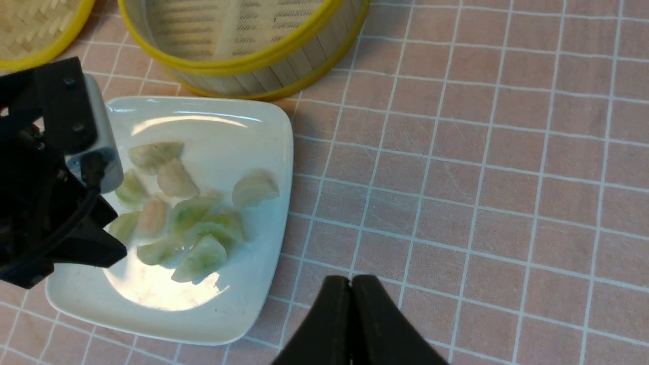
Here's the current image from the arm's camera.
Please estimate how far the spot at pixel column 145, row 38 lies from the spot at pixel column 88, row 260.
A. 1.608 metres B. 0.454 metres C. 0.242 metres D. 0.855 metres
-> C. 0.242 metres
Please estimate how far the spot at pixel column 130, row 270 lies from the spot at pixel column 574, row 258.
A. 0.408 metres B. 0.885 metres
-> A. 0.408 metres
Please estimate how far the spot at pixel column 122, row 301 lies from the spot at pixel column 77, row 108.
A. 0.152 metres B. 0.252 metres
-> B. 0.252 metres
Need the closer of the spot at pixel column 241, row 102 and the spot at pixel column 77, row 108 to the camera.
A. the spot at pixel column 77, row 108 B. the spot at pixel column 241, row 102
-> A. the spot at pixel column 77, row 108
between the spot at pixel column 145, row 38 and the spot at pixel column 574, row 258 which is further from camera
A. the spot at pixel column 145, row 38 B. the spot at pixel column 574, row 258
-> A. the spot at pixel column 145, row 38
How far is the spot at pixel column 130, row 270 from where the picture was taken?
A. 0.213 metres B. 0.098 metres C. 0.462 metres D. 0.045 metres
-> C. 0.462 metres
